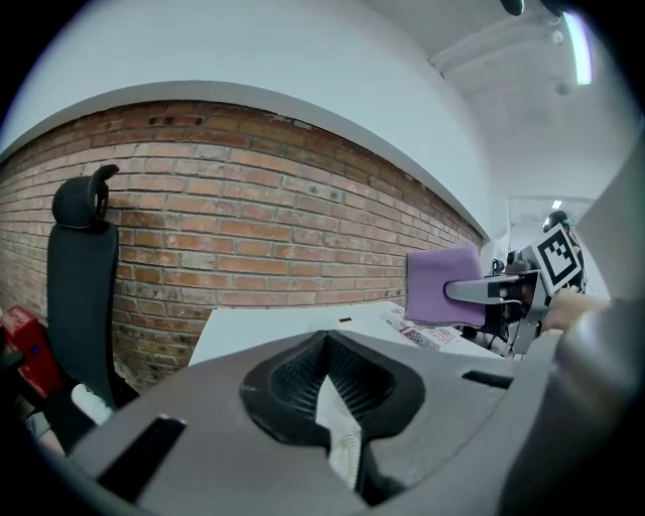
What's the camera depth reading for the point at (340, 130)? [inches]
18.2 inches
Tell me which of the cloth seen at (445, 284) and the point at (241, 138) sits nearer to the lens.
the cloth seen at (445, 284)
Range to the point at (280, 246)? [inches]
20.1 inches
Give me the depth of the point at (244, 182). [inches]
16.9 inches
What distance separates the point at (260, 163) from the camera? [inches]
17.3 inches
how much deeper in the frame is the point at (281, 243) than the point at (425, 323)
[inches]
12.3 inches
